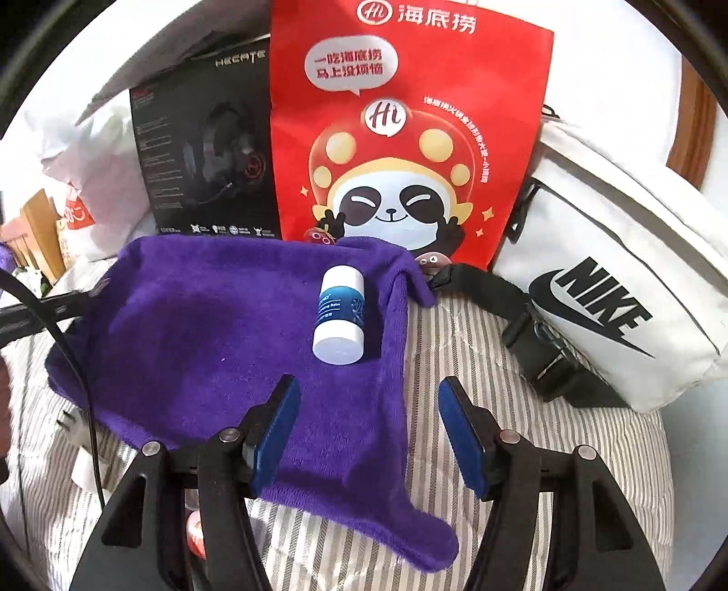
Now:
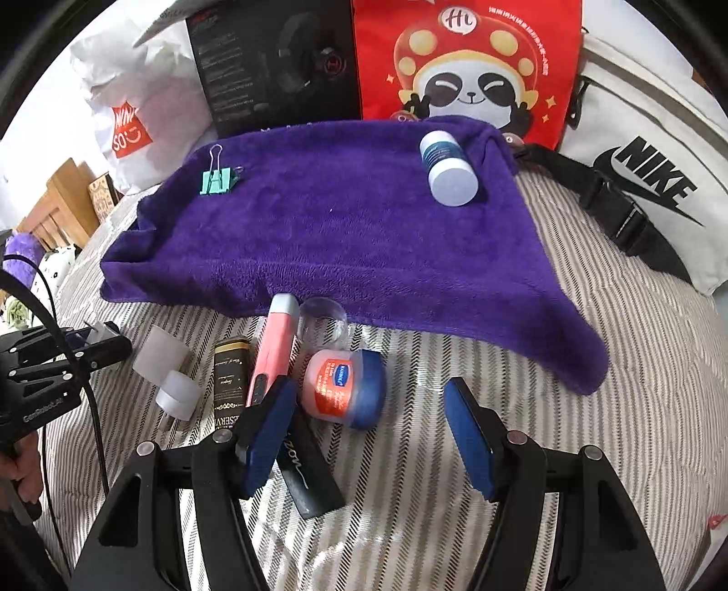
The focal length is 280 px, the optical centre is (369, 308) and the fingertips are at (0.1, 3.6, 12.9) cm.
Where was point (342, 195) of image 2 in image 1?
[240, 337]
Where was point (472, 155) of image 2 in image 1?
[380, 290]
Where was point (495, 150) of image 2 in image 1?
[401, 292]
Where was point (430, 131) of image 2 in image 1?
[334, 265]
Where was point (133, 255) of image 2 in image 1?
[70, 362]
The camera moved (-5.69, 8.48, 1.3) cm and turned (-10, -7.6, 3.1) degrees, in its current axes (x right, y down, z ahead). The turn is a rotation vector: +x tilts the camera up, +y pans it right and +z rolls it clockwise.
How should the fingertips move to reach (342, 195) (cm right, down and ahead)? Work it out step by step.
In image 1: (240, 337)
Lens distortion: too large to triangulate
Estimated depth ≈ 21.4 cm
Right of the camera ≈ -2.2 cm
Down from the camera ≈ -9.3 cm
Offset = (right, down, depth) − fingertips = (-2.2, -9.3, 21.4) − (0.1, 3.6, 12.9) = (-2.3, -12.9, 8.5) cm
Is that point where the fingertips would close? no
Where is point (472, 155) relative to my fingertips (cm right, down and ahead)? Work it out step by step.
In image 1: (380, 290)
Lens distortion: too large to triangulate
Estimated depth ≈ 22.3 cm
Right of the camera ≈ 9.7 cm
Down from the camera ≈ -14.5 cm
Offset = (right, down, depth) − fingertips = (9.7, -14.5, 22.3) − (0.1, 3.6, 12.9) = (9.6, -18.1, 9.4) cm
Is that point where the fingertips would close? no
